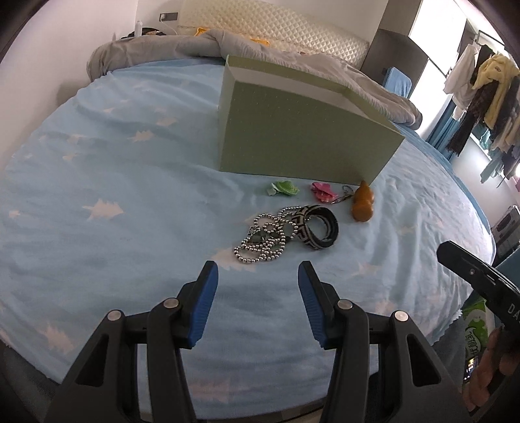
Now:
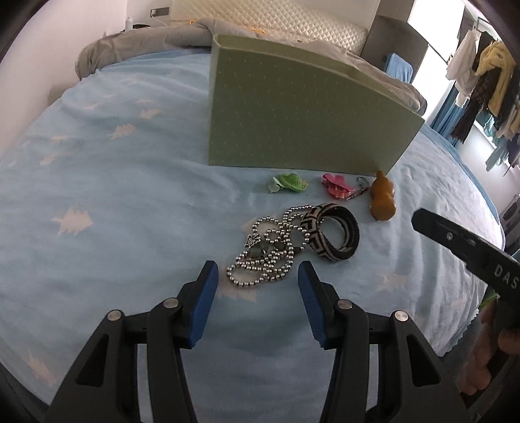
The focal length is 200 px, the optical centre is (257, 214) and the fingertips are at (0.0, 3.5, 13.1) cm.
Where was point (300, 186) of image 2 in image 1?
[293, 191]
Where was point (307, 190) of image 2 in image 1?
[298, 194]
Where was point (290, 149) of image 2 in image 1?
[286, 161]
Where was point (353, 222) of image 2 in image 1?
[333, 220]
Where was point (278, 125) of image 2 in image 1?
[277, 142]
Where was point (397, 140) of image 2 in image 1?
[380, 156]
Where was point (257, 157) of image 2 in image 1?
[259, 167]
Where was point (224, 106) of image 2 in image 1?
[235, 125]
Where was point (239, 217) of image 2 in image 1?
[243, 213]
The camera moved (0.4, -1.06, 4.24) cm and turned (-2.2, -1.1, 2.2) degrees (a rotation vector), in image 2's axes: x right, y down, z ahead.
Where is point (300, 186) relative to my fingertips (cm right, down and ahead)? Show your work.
Same point in image 1: (293, 191)
Lens distortion: small
Corrected for the turn = (293, 191) rotated by (2.2, 1.1, -2.2) degrees = (296, 182)
Parallax in x = 296 - 300 = -4 px, too small to triangulate
Depth ≈ 17.3 cm
Right of the camera = (x - centre x) · depth / focal length = (300 - 257) · 17.3 / 200 = 3.7 cm
Down from the camera = (y - centre y) · depth / focal length = (186 - 214) · 17.3 / 200 = -2.4 cm
Offset = (right, down, depth) - fingertips = (3.7, -2.4, 17.3) - (0.0, 3.5, 13.1) = (3.7, -5.9, 4.2) cm
Would the fingertips close on that exact spot? no
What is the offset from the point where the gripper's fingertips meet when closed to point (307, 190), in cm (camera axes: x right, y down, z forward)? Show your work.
Same point in image 1: (298, 194)
Lens distortion: small
Corrected for the turn = (298, 194) rotated by (2.2, 1.1, -2.2) degrees = (301, 184)
Parallax in x = 301 - 307 = -6 px, too small to triangulate
Depth ≈ 18.1 cm
Right of the camera = (x - centre x) · depth / focal length = (307 - 257) · 18.1 / 200 = 4.5 cm
Down from the camera = (y - centre y) · depth / focal length = (190 - 214) · 18.1 / 200 = -2.2 cm
Offset = (right, down, depth) - fingertips = (4.5, -2.2, 18.1) - (0.0, 3.5, 13.1) = (4.5, -5.7, 5.0) cm
Would the fingertips close on that exact spot? no
